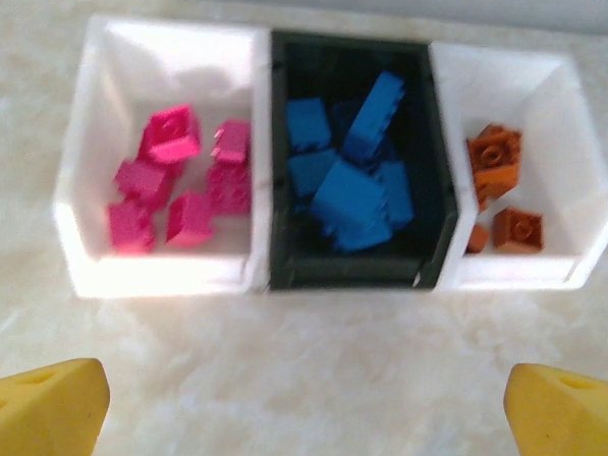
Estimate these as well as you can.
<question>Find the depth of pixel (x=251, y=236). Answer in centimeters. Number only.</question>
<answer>31.0</answer>
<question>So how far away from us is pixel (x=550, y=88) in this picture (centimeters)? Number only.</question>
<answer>32.6</answer>
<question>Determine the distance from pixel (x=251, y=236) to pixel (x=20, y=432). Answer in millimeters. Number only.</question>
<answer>245</answer>
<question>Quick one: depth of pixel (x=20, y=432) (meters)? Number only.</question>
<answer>0.066</answer>
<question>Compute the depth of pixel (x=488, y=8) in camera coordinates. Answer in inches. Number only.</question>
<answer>16.9</answer>
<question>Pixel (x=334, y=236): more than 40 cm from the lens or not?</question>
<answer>No.</answer>
